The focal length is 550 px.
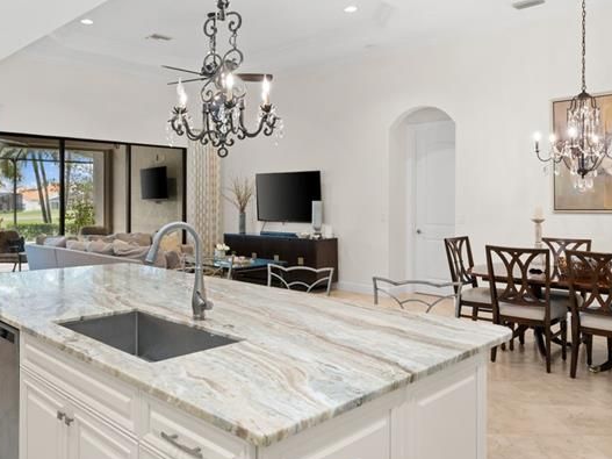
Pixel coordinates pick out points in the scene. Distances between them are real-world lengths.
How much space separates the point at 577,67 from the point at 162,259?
180 inches

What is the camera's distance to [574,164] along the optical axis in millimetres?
5294

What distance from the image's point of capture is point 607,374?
431 cm

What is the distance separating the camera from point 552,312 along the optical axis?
4.33 m

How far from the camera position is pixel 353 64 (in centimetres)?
756

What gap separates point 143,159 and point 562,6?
6012mm

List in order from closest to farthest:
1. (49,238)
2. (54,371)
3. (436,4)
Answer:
(54,371) → (436,4) → (49,238)

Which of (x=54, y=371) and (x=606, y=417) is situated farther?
(x=606, y=417)

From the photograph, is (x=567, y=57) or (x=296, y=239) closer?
(x=567, y=57)

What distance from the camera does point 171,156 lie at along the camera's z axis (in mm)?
8814

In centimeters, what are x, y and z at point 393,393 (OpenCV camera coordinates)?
(22, 44, 152)

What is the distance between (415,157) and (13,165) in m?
5.51

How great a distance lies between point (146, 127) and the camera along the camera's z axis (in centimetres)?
838

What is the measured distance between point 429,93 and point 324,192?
207 cm

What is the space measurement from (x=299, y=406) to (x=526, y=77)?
5.62 metres

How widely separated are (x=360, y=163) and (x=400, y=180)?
1.91ft

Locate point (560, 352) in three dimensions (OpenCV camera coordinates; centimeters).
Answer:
(210, 102, 490)

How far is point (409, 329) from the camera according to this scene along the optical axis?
6.63ft

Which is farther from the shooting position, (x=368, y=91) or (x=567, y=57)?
(x=368, y=91)

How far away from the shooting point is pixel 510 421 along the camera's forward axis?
3.41 meters

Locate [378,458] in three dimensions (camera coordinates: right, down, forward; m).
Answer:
(0.18, 0.59, 1.47)

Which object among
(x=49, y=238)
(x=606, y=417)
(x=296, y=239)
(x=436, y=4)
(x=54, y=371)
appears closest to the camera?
(x=54, y=371)

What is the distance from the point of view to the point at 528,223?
19.8ft
